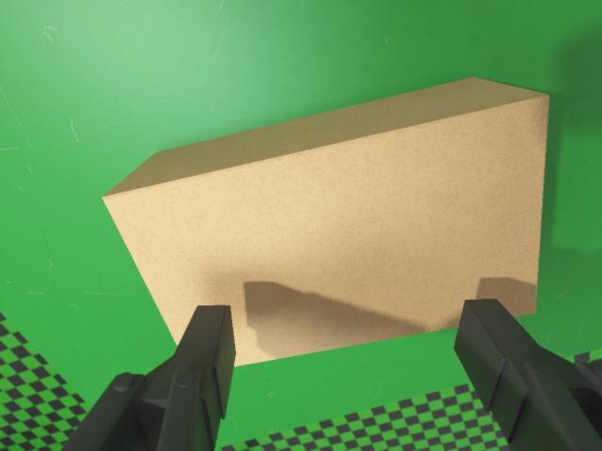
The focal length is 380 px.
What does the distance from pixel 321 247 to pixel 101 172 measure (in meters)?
0.118

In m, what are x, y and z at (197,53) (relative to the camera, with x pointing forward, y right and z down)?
(0.159, -0.044, -0.073)

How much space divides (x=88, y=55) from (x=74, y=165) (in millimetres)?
51

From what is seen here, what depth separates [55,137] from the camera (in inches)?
6.86

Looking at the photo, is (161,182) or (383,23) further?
(383,23)

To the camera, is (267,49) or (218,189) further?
(267,49)

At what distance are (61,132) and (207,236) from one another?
9.8cm

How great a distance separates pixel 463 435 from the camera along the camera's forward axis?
145.8cm

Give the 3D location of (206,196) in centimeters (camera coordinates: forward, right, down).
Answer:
(12.7, -3.2, -1.0)

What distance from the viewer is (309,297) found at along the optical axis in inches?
5.77

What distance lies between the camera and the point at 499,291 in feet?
0.479

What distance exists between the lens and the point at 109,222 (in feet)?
0.636

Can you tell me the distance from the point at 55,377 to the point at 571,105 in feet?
5.223

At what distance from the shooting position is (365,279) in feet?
0.469

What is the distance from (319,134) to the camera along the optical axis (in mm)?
135

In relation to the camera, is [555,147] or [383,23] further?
[555,147]

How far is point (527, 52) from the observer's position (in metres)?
0.160

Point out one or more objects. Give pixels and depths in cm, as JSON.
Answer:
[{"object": "box", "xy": [346, 219], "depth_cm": 13.2}]
